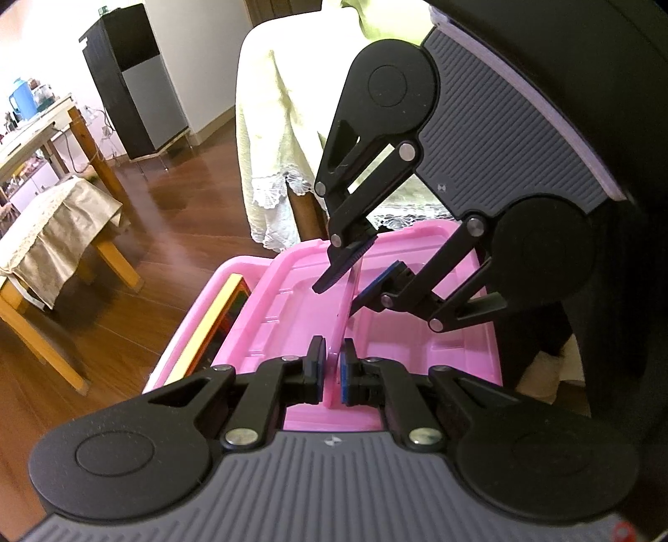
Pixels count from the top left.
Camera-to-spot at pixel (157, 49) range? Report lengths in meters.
~1.195 metres

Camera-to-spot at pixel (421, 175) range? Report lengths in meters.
~0.113 metres

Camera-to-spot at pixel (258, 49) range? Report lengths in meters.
~0.381 metres

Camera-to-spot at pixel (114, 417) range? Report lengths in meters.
~0.054 metres

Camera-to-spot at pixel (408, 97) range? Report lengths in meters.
~0.101 metres

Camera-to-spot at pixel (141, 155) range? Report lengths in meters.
~1.463 metres

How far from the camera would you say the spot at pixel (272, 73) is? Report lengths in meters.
~0.403 metres

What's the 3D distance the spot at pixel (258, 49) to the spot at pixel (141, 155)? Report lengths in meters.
~1.505 metres

